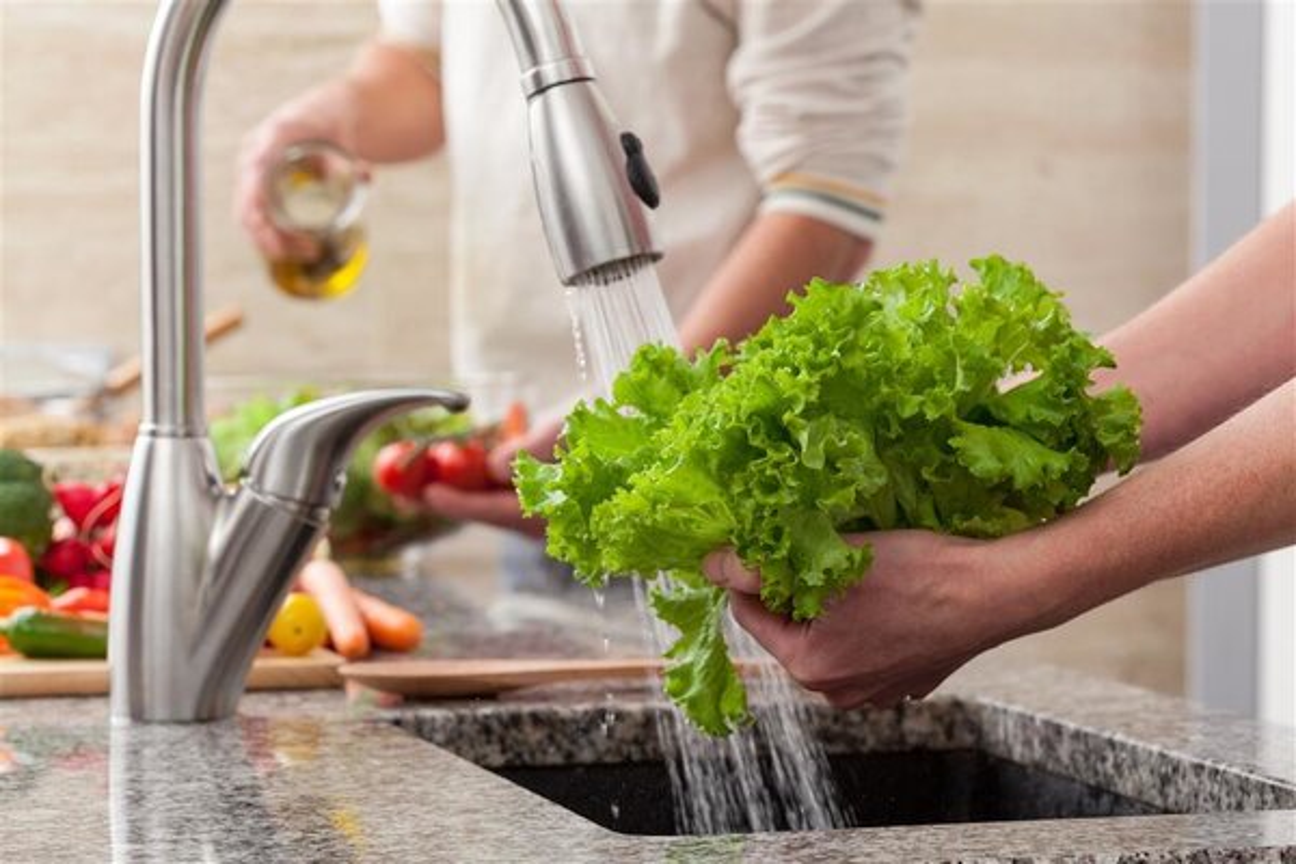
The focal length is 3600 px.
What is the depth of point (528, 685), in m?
2.739
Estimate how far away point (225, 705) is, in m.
2.596
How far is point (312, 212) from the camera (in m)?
3.943
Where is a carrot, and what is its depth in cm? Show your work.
Position in the image: (335, 608)
Edges: (314, 560), (359, 657)
Span in the image = √((359 − 314)² + (657 − 560)²) = 107 px
Real span ≈ 9.0 cm
Distance = focal length × real span / span in the image = 3600 × 9.0 / 107 = 302.8 cm
